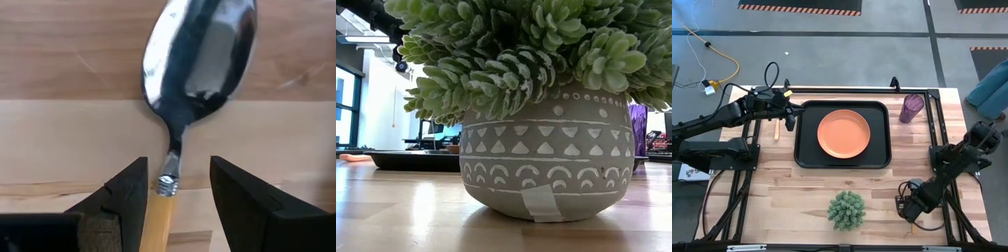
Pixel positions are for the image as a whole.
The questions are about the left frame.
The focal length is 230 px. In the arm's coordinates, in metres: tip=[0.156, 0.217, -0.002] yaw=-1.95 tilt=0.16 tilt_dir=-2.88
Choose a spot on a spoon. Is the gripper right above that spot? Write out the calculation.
Spoon: pixel (201, 52)
Where the gripper would land: (178, 152)
Error right in the image ≈ 0.007 m
Error up in the image ≈ 0.051 m
Image right, in the arm's axes = (cos(yaw), sin(yaw)) = (cos(-1.95), sin(-1.95)) = (-0.370, -0.929)
Image up, in the arm's axes = (-sin(yaw), cos(yaw)) = (0.929, -0.370)
Move = error right × image right + error up × image up = 0.007 × (-0.370, -0.929) + 0.051 × (0.929, -0.370) = (0.045, -0.025) m
New position = tip + move = (0.156, 0.217) + (0.045, -0.025) = (0.201, 0.192) m
Length of the move = √(0.045² + (-0.025)²) = 0.051 m
Lined up (within 0.02 m)? 0.051 ≥ 0.02, so no
